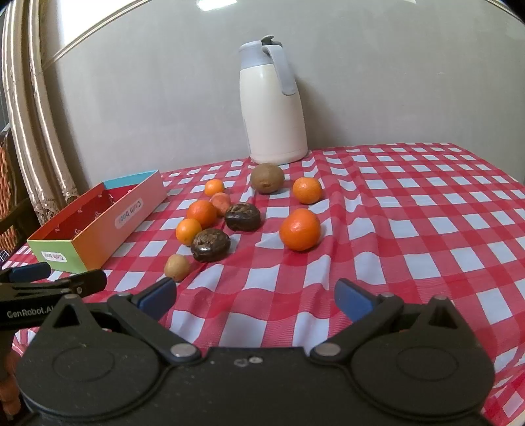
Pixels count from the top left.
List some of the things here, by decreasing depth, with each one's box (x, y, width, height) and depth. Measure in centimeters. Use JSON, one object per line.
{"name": "white thermos jug", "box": [240, 35, 68, 130], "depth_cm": 41.9}
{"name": "orange fruit", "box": [204, 179, 21, 18], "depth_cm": 37.7}
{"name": "brown kiwi", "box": [250, 163, 34, 31], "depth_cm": 34.6}
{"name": "orange fruit", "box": [210, 192, 21, 25], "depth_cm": 32.4}
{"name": "orange fruit", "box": [292, 177, 30, 27], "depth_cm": 30.1}
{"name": "orange fruit", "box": [186, 200, 31, 29], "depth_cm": 29.8}
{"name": "dark brown mushroom", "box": [224, 203, 38, 29], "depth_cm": 27.5}
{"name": "orange fruit", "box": [176, 218, 26, 28], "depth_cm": 26.8}
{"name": "dark brown mushroom", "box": [191, 228, 40, 34], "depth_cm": 24.0}
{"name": "colorful cardboard box", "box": [27, 171, 140, 102], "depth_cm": 23.9}
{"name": "red checkered tablecloth", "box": [90, 143, 435, 282], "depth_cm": 23.1}
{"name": "orange fruit", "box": [279, 208, 42, 43], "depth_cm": 21.8}
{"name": "small tan round fruit", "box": [164, 254, 26, 27], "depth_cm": 21.7}

